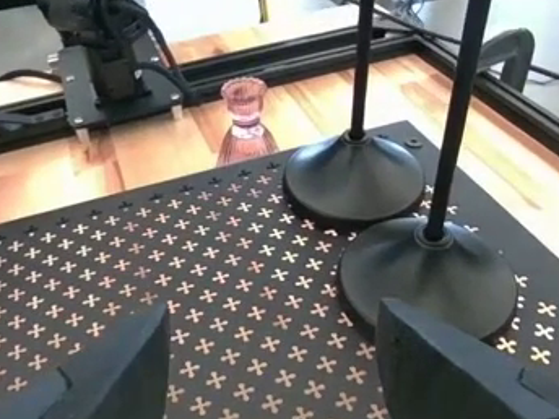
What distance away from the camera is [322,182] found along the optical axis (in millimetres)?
252

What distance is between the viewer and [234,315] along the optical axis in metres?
0.211

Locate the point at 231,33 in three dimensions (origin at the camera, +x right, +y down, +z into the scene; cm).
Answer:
(-6.8, -24.2, 72.7)

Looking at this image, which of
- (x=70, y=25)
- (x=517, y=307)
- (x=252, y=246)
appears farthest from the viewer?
(x=70, y=25)

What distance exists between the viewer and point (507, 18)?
9.056 feet

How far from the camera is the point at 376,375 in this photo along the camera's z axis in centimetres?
19.0

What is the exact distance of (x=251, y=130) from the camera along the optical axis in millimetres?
465

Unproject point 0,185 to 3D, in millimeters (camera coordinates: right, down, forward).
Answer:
(-281, -24, 503)

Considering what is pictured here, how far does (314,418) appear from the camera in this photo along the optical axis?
0.178 meters

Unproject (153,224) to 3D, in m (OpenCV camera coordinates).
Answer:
(-0.062, 0.008, 0.253)

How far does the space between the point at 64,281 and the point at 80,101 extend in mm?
401

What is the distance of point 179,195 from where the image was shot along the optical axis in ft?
0.887

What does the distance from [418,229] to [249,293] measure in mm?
73

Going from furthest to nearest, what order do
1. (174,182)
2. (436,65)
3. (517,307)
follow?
(436,65)
(174,182)
(517,307)

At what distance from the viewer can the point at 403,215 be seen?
247 millimetres

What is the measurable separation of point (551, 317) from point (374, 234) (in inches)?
2.85

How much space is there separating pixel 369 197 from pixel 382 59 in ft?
1.538

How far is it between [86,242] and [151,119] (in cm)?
36.4

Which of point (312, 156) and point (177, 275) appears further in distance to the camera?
point (312, 156)

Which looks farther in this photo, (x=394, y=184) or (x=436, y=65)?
(x=436, y=65)

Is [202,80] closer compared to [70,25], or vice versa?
[70,25]

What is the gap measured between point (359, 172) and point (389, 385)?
0.158 m

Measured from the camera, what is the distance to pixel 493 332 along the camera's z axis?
0.639 ft
